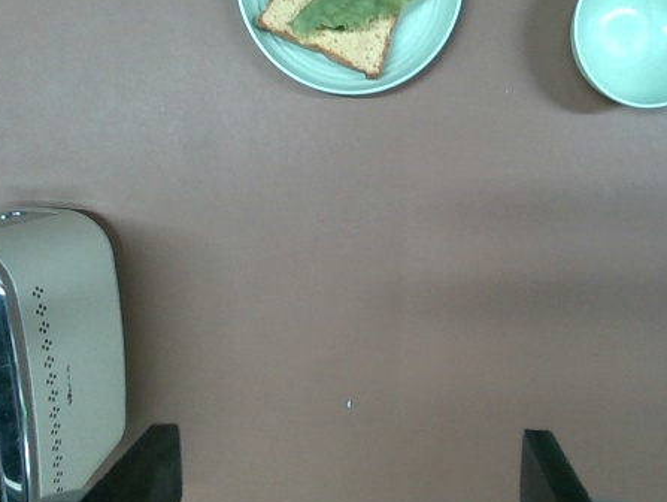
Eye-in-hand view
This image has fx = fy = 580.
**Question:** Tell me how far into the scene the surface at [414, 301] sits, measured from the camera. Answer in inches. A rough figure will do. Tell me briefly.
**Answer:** Maybe 22 inches.

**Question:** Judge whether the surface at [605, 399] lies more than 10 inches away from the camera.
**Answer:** yes

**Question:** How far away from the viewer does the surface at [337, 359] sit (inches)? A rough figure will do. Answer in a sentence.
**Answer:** The camera is 23 inches from the surface at [337, 359].

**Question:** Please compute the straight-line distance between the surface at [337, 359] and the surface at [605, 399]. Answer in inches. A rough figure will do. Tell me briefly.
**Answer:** Around 11 inches.

